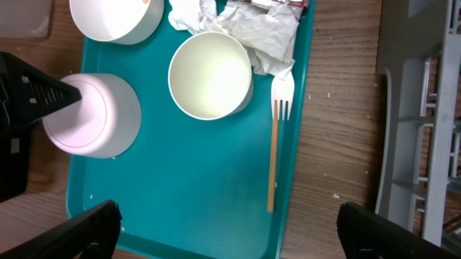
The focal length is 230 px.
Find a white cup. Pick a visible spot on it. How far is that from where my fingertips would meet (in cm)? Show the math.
Where the fingertips would meet: pixel (228, 214), depth ≈ 9.5 cm
White cup: pixel (120, 21), depth ≈ 32.0 cm
Forward = object depth − fingertip depth = 32.0 − 9.5 = 22.5 cm
Right of the fingertips ≈ -14.9 cm
Down from the fingertips ≈ -18.2 cm
Straight-line distance = √(forward² + right² + down²) = √(22.5² + (-14.9)² + (-18.2)²) = 32.5 cm
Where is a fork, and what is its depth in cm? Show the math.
Location: (282, 91)
Edges: (267, 210), (283, 80)
Apparent span = √((283 − 267)² + (210 − 80)²) = 131 px
Real span ≈ 15.0 cm
Depth = focal length × real span / apparent span = 230 × 15.0 / 131 = 26.3 cm
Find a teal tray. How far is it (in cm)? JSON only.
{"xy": [184, 183], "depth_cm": 29.9}
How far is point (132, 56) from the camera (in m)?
0.320
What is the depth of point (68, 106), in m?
0.274
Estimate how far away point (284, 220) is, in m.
0.257
